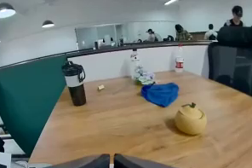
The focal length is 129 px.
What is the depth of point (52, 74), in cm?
94.2
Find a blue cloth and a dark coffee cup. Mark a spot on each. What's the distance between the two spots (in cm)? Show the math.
Blue cloth: pixel (161, 94), depth: about 59.2 cm
Dark coffee cup: pixel (73, 84), depth: about 56.0 cm
Difference across the image: about 40.8 cm
Depth difference = 59.2 - 56.0 = 3.2 cm
Distance = sqrt(difference across the image^2 + depth difference^2) = sqrt(40.8^2 + 3.2^2) = 40.9 cm
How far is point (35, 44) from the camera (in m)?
5.229
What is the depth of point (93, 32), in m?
5.536
